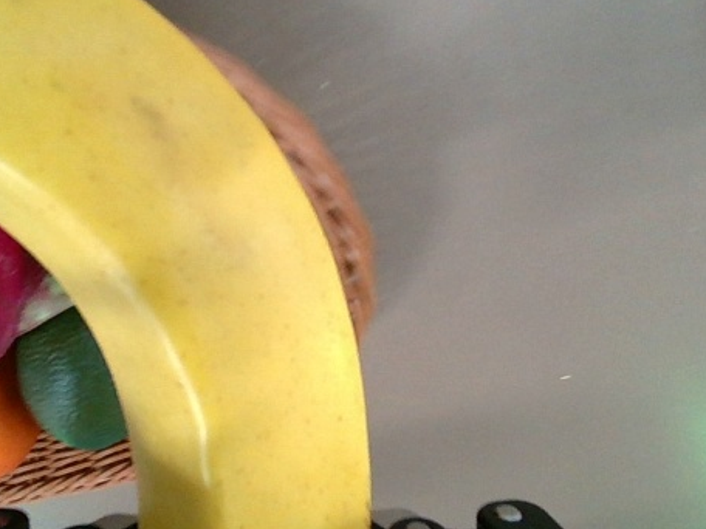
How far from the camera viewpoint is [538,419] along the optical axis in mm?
413

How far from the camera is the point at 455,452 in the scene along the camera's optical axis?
0.43 meters

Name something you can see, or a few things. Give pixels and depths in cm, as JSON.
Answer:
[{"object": "banana", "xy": [180, 303], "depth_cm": 8.4}]

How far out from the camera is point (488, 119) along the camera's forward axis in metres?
0.28

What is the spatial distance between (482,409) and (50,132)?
36.6 centimetres

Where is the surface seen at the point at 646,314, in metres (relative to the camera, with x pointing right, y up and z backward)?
(0.169, -0.029, -0.359)

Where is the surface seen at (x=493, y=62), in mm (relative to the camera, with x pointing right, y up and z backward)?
(59, 86, -259)

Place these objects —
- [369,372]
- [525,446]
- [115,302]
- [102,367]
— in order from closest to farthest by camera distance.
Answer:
[115,302], [102,367], [369,372], [525,446]

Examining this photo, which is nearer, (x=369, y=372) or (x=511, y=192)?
(x=511, y=192)

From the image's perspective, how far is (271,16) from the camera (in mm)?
238

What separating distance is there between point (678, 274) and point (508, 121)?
145mm

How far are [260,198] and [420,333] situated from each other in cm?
27.2

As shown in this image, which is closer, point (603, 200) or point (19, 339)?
point (19, 339)

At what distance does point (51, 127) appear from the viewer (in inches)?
3.05

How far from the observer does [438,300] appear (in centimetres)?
34.1

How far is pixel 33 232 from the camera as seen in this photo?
80 mm

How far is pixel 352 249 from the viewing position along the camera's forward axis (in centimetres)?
22.6
